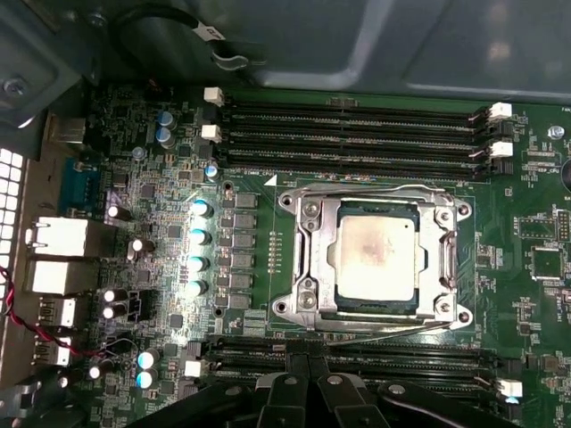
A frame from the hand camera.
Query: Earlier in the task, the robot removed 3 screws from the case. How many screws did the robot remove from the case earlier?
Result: 3 screws
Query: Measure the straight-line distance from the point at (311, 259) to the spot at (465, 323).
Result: 8.6 centimetres
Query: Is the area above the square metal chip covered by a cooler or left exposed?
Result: The top of the chip is exposed, with no cooler on it.
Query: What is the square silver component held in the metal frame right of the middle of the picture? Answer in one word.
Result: CPU
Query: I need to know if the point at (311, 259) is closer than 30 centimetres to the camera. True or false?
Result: True
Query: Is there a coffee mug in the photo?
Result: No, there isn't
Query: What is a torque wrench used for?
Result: It is used to tighten a bolt or nut to a set torque.
